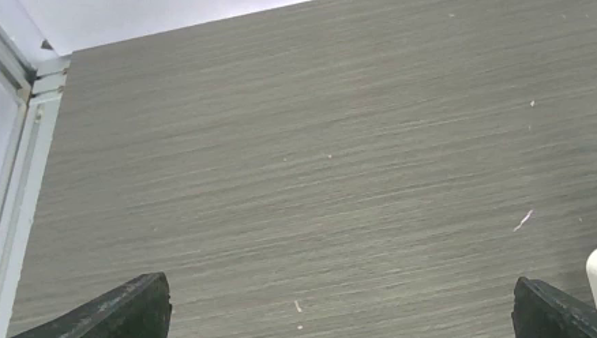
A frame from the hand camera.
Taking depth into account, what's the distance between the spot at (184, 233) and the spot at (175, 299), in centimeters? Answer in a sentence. The spot at (184, 233) and the spot at (175, 299) sit about 6.2 cm from each other.
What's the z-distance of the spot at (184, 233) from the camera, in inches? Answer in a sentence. Measured from the camera, the spot at (184, 233) is 20.1 in away.
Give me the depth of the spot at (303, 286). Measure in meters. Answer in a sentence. From where the picture was taken, the spot at (303, 286) is about 0.452 m away.
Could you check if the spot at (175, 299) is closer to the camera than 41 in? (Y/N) Y
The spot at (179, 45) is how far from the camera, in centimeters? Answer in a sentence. The spot at (179, 45) lies at roughly 67.1 cm from the camera.
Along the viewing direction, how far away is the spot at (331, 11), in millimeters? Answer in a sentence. From the viewpoint of this photo, the spot at (331, 11) is 648 mm away.
